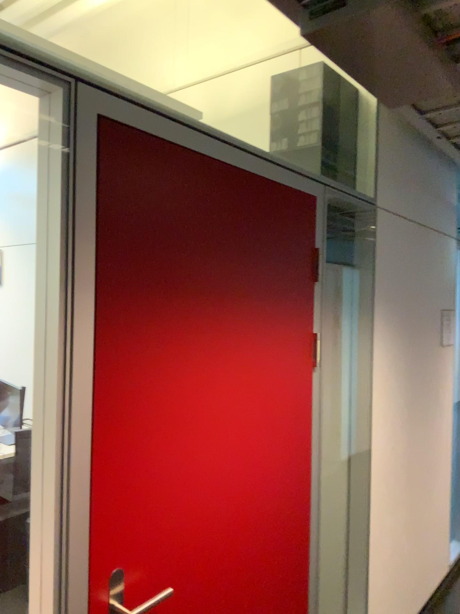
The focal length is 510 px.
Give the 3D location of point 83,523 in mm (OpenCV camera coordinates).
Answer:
(-300, 459, 1049)

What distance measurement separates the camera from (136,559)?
1.17 m

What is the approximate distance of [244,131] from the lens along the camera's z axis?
279 centimetres

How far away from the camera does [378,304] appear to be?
2287 mm

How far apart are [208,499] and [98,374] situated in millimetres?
533

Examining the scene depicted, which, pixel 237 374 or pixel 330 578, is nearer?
pixel 237 374

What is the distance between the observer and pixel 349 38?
1.02 m

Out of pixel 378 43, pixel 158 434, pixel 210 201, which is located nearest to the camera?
pixel 378 43

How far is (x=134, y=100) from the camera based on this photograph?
45.0 inches

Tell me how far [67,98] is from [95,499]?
83 centimetres

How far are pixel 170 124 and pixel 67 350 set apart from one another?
59 cm

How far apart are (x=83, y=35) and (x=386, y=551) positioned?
3.50 metres

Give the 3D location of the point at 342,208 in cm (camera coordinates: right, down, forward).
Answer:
(49, -40, 220)

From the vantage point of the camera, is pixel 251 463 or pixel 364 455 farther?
pixel 364 455

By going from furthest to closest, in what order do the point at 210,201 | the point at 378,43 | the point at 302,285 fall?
the point at 302,285 > the point at 210,201 > the point at 378,43

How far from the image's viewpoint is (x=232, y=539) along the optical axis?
146 centimetres

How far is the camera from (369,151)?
228cm

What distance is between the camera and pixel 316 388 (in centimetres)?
190

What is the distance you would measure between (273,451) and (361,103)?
1563 mm

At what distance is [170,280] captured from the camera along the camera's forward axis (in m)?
1.24

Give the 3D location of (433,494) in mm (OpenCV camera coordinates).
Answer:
(1215, 1150, 3020)

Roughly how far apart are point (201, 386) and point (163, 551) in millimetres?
408

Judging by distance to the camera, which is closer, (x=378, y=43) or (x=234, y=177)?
(x=378, y=43)
